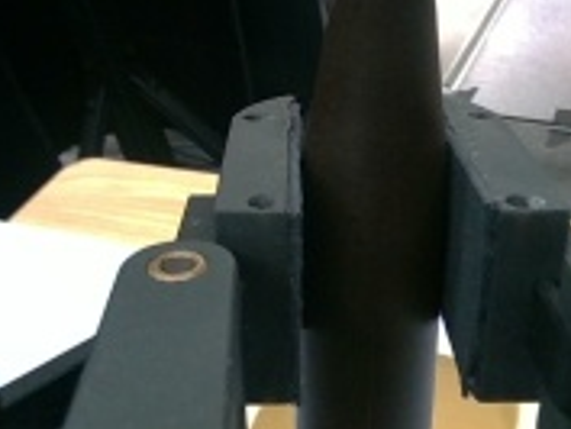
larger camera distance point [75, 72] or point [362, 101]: point [75, 72]
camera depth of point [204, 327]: 6.7 cm
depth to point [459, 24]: 197.3 cm
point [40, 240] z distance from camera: 47.9 cm
